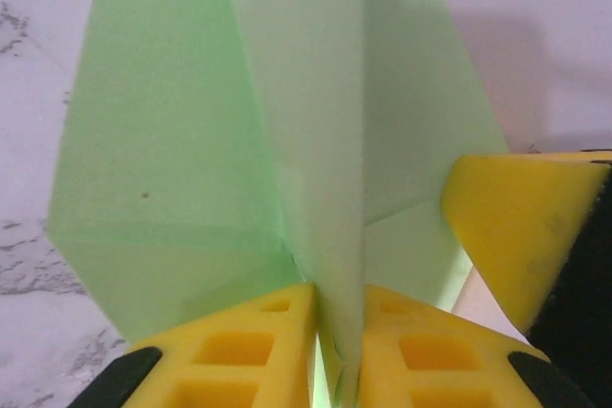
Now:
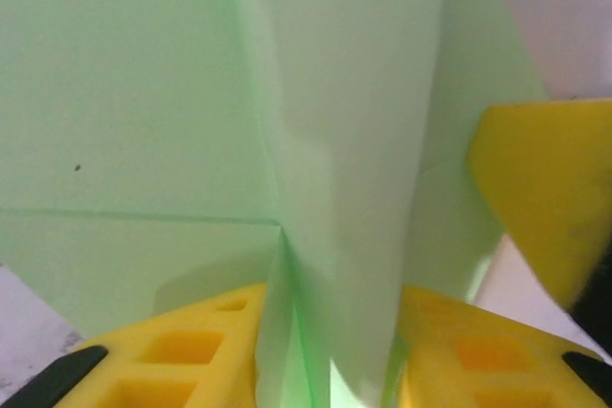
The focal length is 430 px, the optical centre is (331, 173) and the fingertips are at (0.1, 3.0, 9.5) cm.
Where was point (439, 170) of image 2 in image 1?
[418, 209]
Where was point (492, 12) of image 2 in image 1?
[463, 74]
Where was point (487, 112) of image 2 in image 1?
[459, 160]
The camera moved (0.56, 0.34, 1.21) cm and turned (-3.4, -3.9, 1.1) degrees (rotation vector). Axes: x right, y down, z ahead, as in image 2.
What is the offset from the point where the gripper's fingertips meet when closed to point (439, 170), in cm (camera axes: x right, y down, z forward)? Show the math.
Same point in image 1: (418, 209)
Lens distortion: small, but the shift is too small to rely on once the turn is undone
Estimated depth ≈ 10.1 cm
Right of the camera = (x - centre x) × depth / focal length = (439 - 331) × 10.1 / 430 = 2.5 cm
Down from the camera = (y - centre y) × depth / focal length = (170 - 173) × 10.1 / 430 = -0.1 cm
Offset = (right, down, depth) - fingertips = (2.5, -0.1, 10.1) - (0.1, 3.0, 9.5) = (2.4, -3.1, 0.6) cm
Would the fingertips close on that exact spot? no
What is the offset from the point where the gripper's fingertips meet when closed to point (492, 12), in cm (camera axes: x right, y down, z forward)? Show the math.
Same point in image 1: (463, 74)
Lens distortion: small
Corrected for the turn = (463, 74) rotated by (3.4, 3.9, -1.1) degrees = (496, 41)
Disparity in y = 41 - 12 = 29 px
Pixels from centre = 41 - 173 = -132 px
Depth = (focal length × move down - pixels from centre × move ahead) / disparity = (430 × 0.34 - (-132) × 1.21) / 29 = (146.2 - (-159.72)) / 29 = 305.92 / 29 = 10.5 cm
Right of the camera = (x - centre x) × depth / focal length = (492 - 331) × 10.5 / 430 = 3.9 cm
Down from the camera = (y - centre y) × depth / focal length = (12 - 173) × 10.5 / 430 = -3.9 cm
Offset = (right, down, depth) - fingertips = (3.9, -3.9, 10.5) - (0.1, 3.0, 9.5) = (3.8, -6.9, 1.0) cm
Would the fingertips close on that exact spot? no
